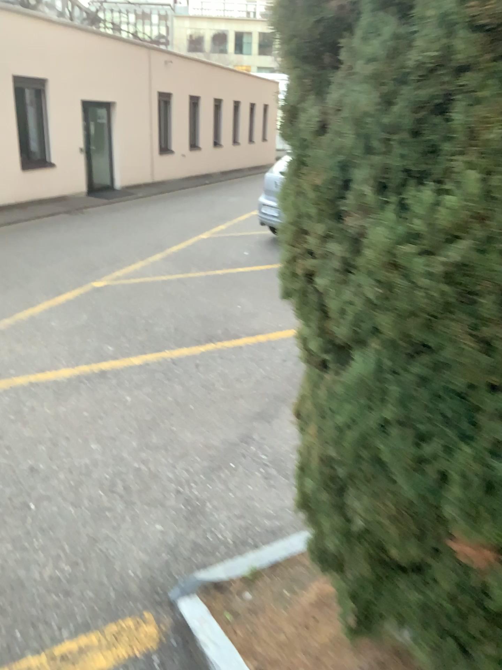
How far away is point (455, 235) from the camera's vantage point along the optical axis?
0.92 metres

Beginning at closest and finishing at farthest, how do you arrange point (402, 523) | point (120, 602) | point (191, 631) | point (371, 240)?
point (371, 240) → point (402, 523) → point (191, 631) → point (120, 602)

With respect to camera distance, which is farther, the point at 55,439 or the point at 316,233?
the point at 55,439

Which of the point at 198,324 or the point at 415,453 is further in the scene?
the point at 198,324

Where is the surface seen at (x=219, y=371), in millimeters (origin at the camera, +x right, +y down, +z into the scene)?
(-208, 302, 3838)

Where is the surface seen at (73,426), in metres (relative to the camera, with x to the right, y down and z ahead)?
(-0.98, 0.55, 3.10)

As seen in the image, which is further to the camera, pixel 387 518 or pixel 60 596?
pixel 60 596

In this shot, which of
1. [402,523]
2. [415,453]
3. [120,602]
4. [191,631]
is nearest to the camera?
[415,453]

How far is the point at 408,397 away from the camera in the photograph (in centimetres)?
106

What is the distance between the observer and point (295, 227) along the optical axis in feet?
4.00

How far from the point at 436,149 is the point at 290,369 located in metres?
3.11

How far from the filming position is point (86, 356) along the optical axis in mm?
4070

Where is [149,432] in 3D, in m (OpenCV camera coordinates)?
(-0.55, 0.57, 3.04)

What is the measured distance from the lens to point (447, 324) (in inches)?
35.3

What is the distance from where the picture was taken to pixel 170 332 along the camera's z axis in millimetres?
4539

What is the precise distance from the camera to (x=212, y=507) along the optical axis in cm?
241

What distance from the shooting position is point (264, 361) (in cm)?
405

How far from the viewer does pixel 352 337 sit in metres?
1.16

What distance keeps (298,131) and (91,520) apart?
1.81 meters

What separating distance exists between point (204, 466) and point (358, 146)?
2046 millimetres

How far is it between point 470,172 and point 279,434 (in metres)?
2.36

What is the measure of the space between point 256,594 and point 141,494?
837 mm

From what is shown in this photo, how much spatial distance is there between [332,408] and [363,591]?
50 cm
